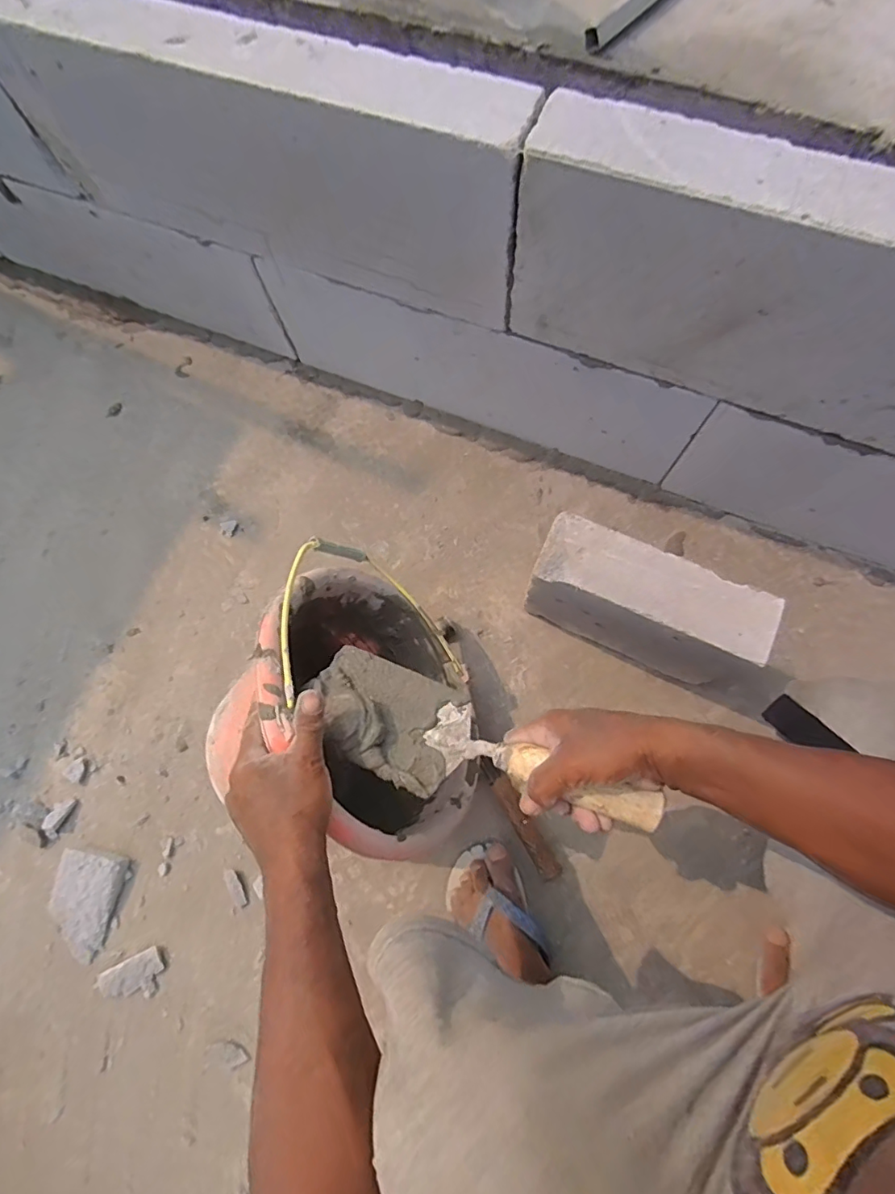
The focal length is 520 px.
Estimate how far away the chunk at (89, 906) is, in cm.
65.9
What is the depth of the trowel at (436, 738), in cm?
44.0
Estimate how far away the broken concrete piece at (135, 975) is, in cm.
63.9
